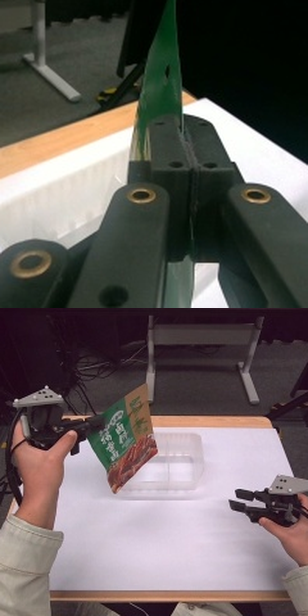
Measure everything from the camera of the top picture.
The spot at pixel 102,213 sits 44 centimetres from the camera.
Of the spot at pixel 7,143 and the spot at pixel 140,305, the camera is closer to the spot at pixel 140,305.
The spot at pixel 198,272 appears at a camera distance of 41 centimetres.
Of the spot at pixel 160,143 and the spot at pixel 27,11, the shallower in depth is the spot at pixel 160,143.
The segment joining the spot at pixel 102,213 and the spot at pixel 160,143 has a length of 36 centimetres.
